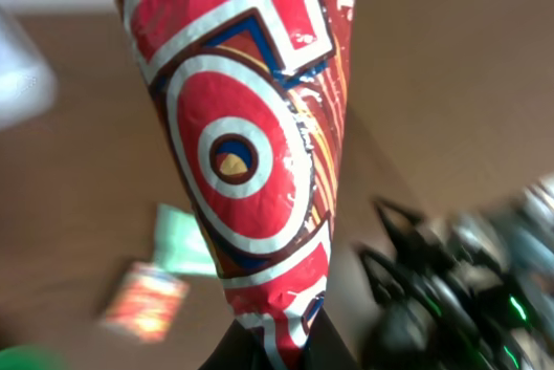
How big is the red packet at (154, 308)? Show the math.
Physical size: about 7.0 cm
Edges: (120, 290), (173, 318)
Apparent size = sqrt((173 - 120)^2 + (318 - 290)^2) = 60 px
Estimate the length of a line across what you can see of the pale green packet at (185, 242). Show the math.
Physical size: about 7.8 cm
Edges: (184, 274), (187, 214)
Apparent size = sqrt((187 - 184)^2 + (274 - 214)^2) = 60 px
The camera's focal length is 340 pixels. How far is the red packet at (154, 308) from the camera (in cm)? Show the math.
Distance from the camera = focal length * physical size / apparent size = 340 * 7.0 / 60 = 39.7 cm
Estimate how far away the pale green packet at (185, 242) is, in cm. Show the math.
Distance from the camera = focal length * physical size / apparent size = 340 * 7.8 / 60 = 44.2 cm
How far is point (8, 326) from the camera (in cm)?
31.1
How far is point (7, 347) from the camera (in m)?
0.304
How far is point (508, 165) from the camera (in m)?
0.828
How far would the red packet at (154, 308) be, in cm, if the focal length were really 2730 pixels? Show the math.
Distance from the camera = focal length * physical size / apparent size = 2730 * 7.0 / 60 = 318.5 cm
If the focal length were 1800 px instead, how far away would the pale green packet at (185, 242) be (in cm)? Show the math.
Distance from the camera = focal length * physical size / apparent size = 1800 * 7.8 / 60 = 234.0 cm
